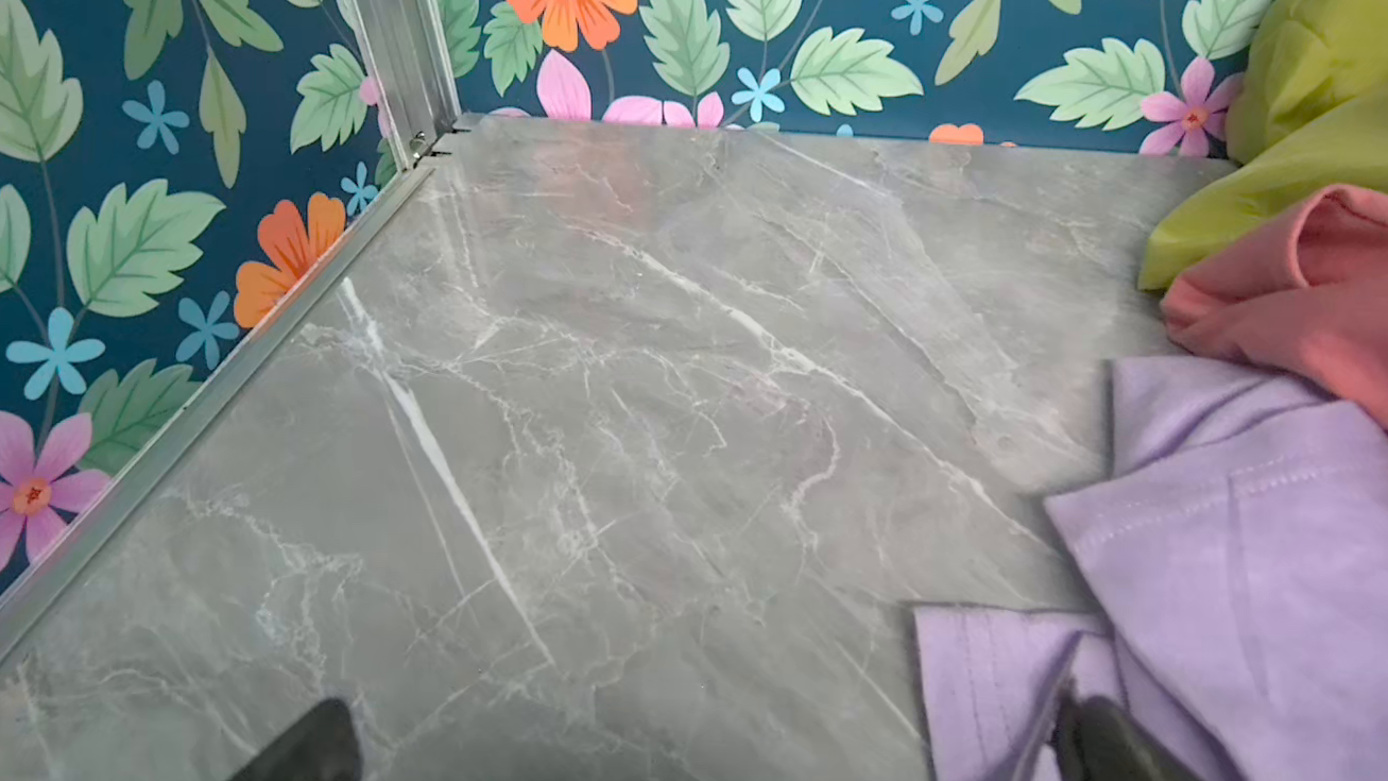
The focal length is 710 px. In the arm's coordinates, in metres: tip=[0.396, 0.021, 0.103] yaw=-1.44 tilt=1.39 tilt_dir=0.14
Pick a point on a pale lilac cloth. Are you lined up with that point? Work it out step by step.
Pale lilac cloth: at (1336, 646)
Where the gripper would land if lowered straight down: below the picture
Error right in the picture ~ 0.145 m
Error up in the picture ~ 0.045 m
Picture right, in the arm's axes = (cos(yaw), sin(yaw)) = (cos(-1.44), sin(-1.44)) = (0.130, -0.991)
Picture up, in the arm's axes = (-sin(yaw), cos(yaw)) = (0.991, 0.130)
Move = error right * picture right + error up * picture up = 0.145 * (0.130, -0.991) + 0.045 * (0.991, 0.130) = (0.063, -0.138) m
Target = tip + move = (0.396, 0.021) + (0.063, -0.138) = (0.459, -0.117) m
Distance to move = sqrt(0.063**2 + (-0.138)**2) = 0.152 m
Lined up (within 0.02 m)? 0.152 >= 0.02, so no
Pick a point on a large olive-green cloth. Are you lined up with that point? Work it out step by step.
Large olive-green cloth: at (1386, 109)
Where the gripper would land if lowered straight down: below the picture
Error right in the picture ~ 0.264 m
Error up in the picture ~ 0.225 m
Picture right, in the arm's axes = (cos(yaw), sin(yaw)) = (cos(-1.44), sin(-1.44)) = (0.130, -0.991)
Picture up, in the arm's axes = (-sin(yaw), cos(yaw)) = (0.991, 0.130)
Move = error right * picture right + error up * picture up = 0.264 * (0.130, -0.991) + 0.225 * (0.991, 0.130) = (0.257, -0.232) m
Target = tip + move = (0.396, 0.021) + (0.257, -0.232) = (0.653, -0.211) m
Distance to move = sqrt(0.257**2 + (-0.232)**2) = 0.346 m
Lined up (within 0.02 m)? 0.346 >= 0.02, so no
